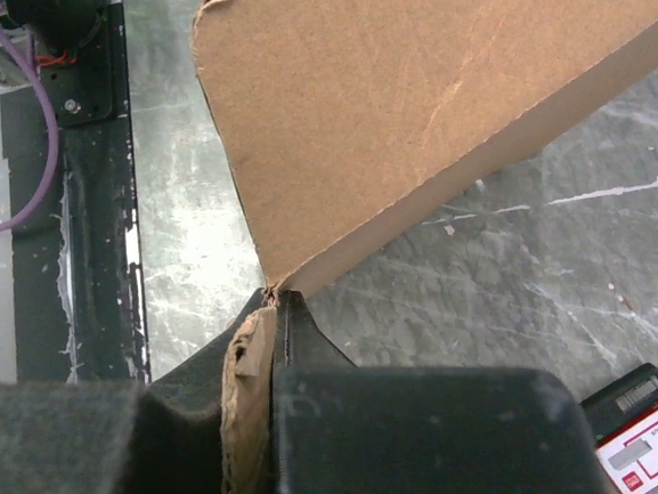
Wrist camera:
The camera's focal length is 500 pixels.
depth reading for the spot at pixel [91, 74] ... 43.3 cm
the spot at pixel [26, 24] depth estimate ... 38.4 cm
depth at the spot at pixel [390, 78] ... 11.6 cm
